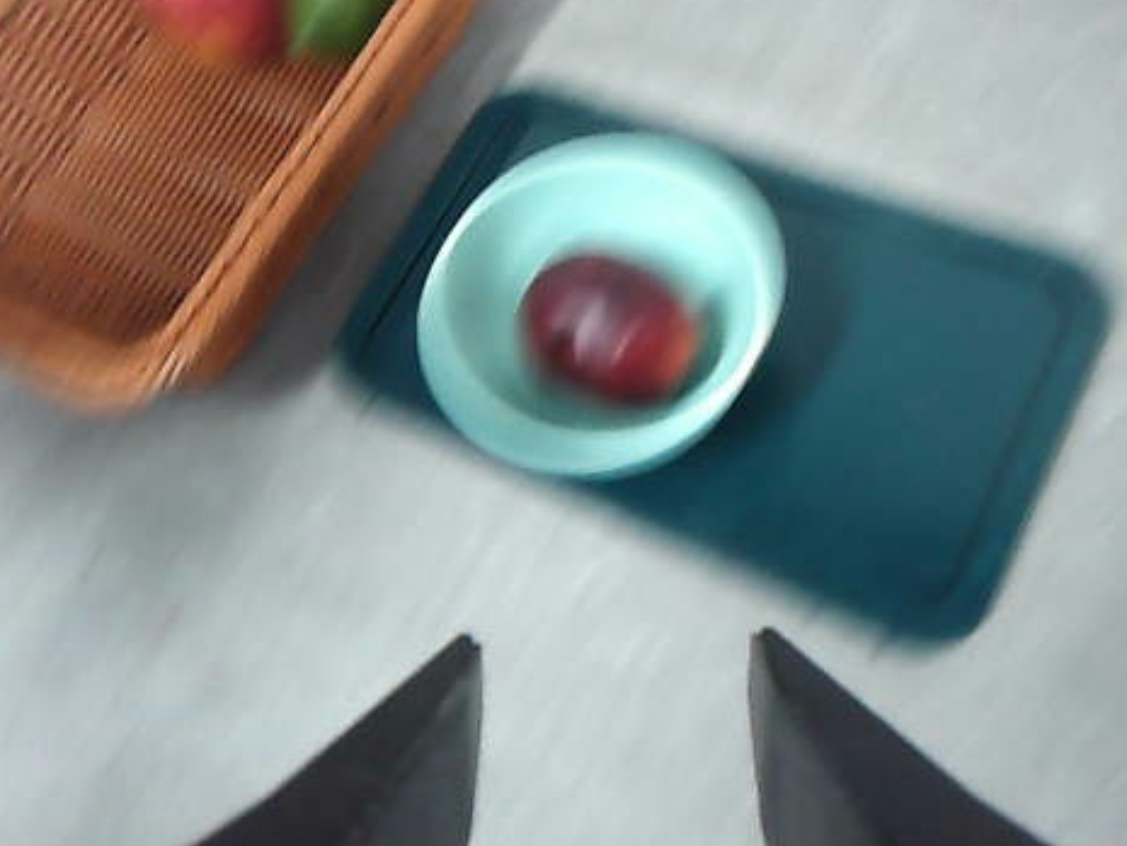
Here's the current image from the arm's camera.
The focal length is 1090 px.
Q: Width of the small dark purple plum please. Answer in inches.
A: 2.5 in
